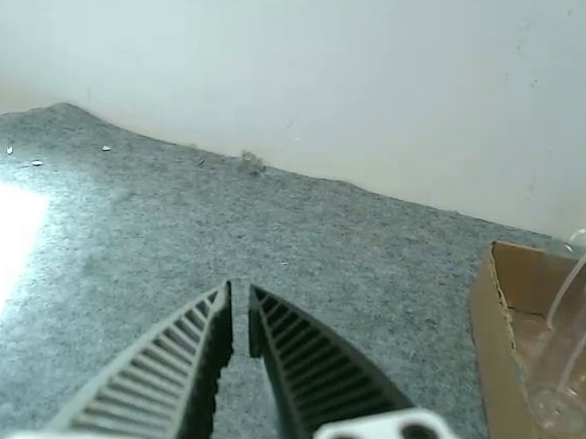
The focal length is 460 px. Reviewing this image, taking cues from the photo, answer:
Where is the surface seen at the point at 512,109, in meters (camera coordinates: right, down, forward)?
(0.192, -0.097, 0.413)

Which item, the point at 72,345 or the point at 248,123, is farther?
the point at 248,123

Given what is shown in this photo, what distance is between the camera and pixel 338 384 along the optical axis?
90 millimetres

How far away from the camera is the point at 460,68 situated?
16.16 inches

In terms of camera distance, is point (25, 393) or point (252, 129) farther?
point (252, 129)

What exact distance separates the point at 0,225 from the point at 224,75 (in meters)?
0.264

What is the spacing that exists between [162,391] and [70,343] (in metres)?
0.234

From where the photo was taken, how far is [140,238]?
1.225 ft

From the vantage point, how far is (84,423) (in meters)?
0.081

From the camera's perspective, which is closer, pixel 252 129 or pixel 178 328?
pixel 178 328

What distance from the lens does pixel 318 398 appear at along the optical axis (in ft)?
0.285

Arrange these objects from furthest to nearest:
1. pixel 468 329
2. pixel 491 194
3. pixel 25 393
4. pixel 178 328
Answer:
pixel 491 194, pixel 468 329, pixel 25 393, pixel 178 328

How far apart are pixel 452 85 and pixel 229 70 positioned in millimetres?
227

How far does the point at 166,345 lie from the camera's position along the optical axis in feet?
0.332

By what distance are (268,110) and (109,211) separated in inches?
7.95

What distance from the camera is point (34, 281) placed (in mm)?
325

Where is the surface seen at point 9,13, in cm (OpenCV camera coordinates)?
(-34.5, -25.1, 55.8)

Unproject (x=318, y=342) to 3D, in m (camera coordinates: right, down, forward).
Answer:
(0.006, 0.027, 0.101)

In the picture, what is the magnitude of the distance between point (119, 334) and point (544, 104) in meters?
0.383

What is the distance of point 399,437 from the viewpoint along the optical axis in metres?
0.073

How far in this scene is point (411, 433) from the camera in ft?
0.247

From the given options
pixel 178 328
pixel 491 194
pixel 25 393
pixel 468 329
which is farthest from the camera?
pixel 491 194

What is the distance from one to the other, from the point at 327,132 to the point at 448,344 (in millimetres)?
247
